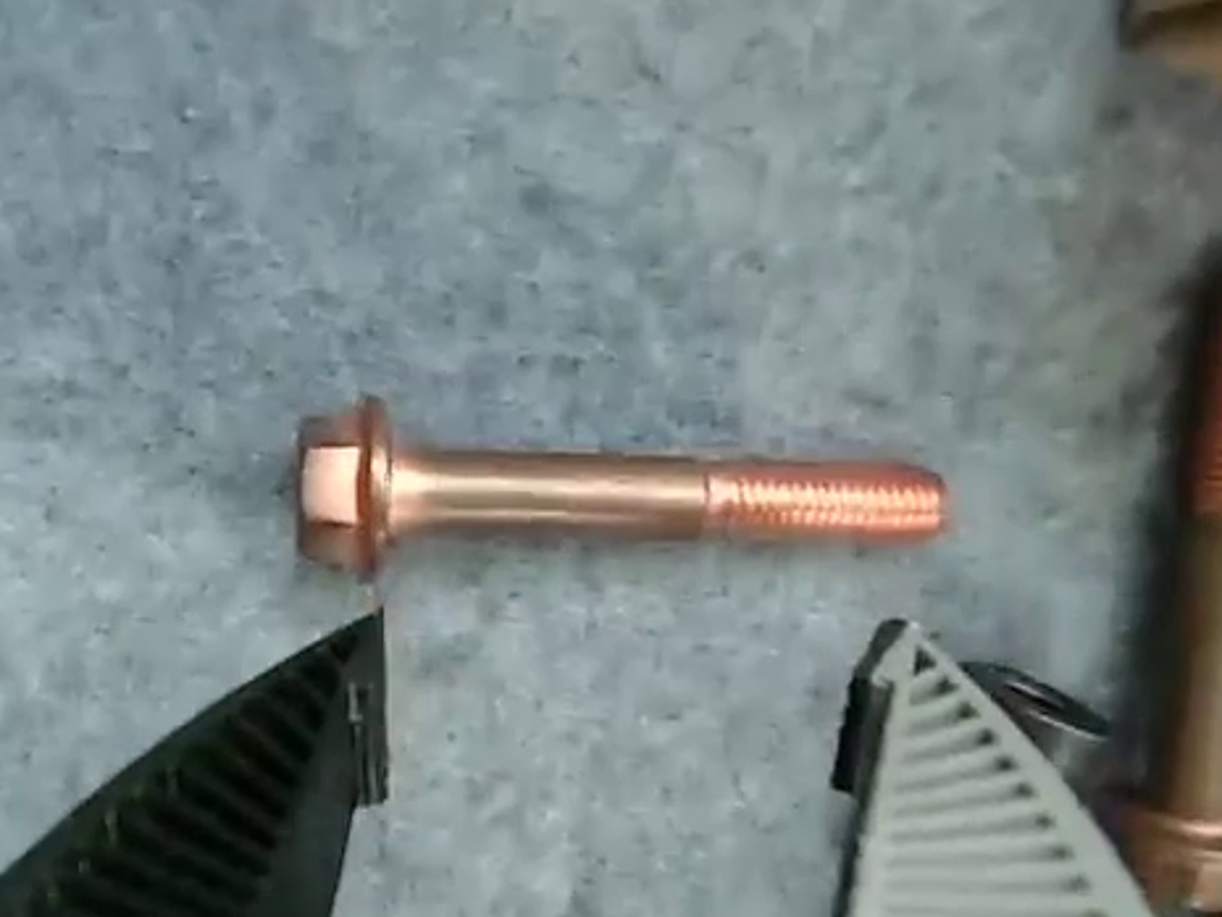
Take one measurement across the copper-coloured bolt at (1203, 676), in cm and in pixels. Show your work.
Physical size ~ 6.1 cm
Opposite edges: (1203, 398), (1203, 910)
Size in the image = 910 - 398 = 512 px
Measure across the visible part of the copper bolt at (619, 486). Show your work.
Physical size ~ 7.3 cm
Opposite edges: (300, 486), (942, 486)
Size in the image = 942 - 300 = 642 px
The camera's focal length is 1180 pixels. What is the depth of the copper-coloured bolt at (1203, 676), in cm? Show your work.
Depth = focal length * physical size / size in the image = 1180 * 6.1 / 512 = 14.1 cm
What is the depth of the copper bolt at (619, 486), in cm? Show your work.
Depth = focal length * physical size / size in the image = 1180 * 7.3 / 642 = 13.4 cm
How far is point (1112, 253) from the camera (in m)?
0.137
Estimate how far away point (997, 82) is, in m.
0.131
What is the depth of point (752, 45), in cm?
12.9
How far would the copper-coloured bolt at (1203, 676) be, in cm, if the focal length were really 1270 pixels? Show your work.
Depth = focal length * physical size / size in the image = 1270 * 6.1 / 512 = 15.1 cm
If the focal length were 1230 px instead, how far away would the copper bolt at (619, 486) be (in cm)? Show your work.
Depth = focal length * physical size / size in the image = 1230 * 7.3 / 642 = 14.0 cm
